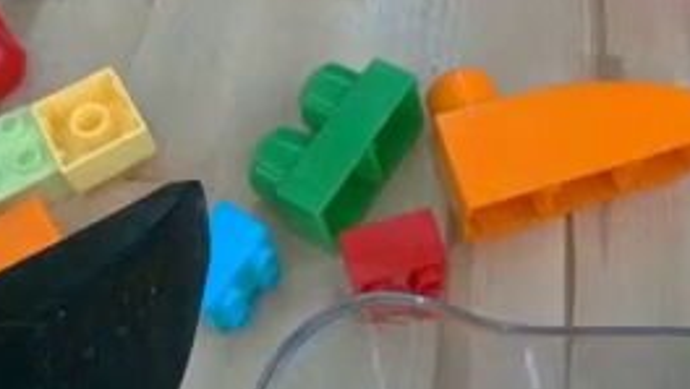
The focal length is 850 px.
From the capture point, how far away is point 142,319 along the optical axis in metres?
0.092

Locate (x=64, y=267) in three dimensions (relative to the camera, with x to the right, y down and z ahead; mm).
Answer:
(-26, 6, 84)

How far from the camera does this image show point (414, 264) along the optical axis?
27.7 centimetres

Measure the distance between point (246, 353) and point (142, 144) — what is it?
0.276 ft

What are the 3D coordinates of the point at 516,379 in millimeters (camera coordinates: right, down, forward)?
(58, 61, 291)

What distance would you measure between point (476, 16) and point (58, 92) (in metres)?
0.167

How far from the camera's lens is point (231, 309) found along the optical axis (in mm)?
286

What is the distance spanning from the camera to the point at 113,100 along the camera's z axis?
0.319m

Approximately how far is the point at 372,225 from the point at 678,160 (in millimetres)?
114

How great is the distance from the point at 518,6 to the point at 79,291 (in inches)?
11.89

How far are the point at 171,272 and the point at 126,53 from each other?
272 millimetres

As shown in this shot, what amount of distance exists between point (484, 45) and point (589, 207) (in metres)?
0.081

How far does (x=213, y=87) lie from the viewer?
34.4cm

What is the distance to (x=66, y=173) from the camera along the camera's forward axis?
0.310m

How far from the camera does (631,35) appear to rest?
34.3 cm

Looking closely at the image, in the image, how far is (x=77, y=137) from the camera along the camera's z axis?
1.028 feet

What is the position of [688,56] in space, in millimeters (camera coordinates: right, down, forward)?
(142, -57, 337)

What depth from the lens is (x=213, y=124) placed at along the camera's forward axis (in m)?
0.337
